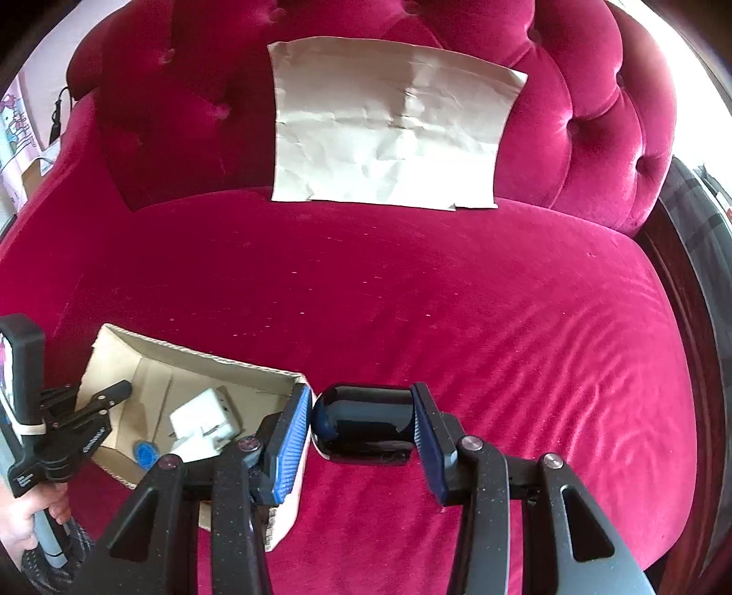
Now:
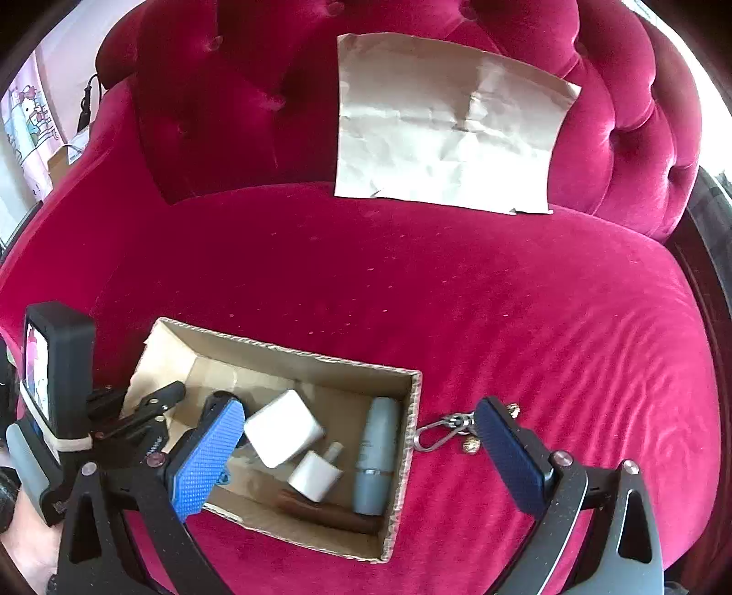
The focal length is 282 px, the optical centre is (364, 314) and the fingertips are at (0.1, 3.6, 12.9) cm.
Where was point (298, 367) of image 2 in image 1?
[216, 369]
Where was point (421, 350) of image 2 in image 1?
[333, 352]
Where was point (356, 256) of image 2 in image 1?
[282, 260]
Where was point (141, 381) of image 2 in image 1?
[91, 380]
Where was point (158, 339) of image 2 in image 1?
[104, 343]
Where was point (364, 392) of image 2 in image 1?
[273, 391]
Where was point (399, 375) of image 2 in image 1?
[283, 377]
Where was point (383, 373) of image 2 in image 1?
[270, 375]
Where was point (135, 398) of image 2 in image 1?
[87, 395]
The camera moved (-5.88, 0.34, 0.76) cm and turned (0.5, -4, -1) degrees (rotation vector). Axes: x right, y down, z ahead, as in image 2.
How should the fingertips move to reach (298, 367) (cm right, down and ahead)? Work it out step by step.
In image 1: (216, 369)
Lens distortion: too large to triangulate
Depth ≈ 19.1 cm
Right of the camera ≈ -4.6 cm
Down from the camera ≈ 3.7 cm
Offset = (right, down, depth) − fingertips = (-4.6, 3.7, 19.1) − (0.1, 3.6, 12.9) = (-4.7, 0.1, 6.2) cm
Between the fingers? no
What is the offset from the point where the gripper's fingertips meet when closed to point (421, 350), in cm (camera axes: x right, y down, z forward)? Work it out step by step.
In image 1: (333, 352)
Lens distortion: small
Without the rotation = (333, 352) rotated by (-0.5, 4, 1) degrees = (352, 354)
Shift in x = 352 − 421 = -69 px
Pixels from centre = 352 − 364 = -12 px
Depth = (focal length × move right − pixels from centre × move ahead) ÷ shift = (282 × (-5.88) − (-12) × 0.76) ÷ (-69) = (-1658.16 − (-9.12)) ÷ (-69) = -1649.04 ÷ (-69) = 23.9 cm
Right of the camera = (x − centre x) × depth ÷ focal length = (421 − 364) × 23.9 ÷ 282 = 4.8 cm
Down from the camera = (y − centre y) × depth ÷ focal length = (350 − 314) × 23.9 ÷ 282 = 3.1 cm
Offset = (right, down, depth) − fingertips = (4.8, 3.1, 23.9) − (0.1, 3.6, 12.9) = (4.7, -0.5, 11.0) cm
Between the fingers? no
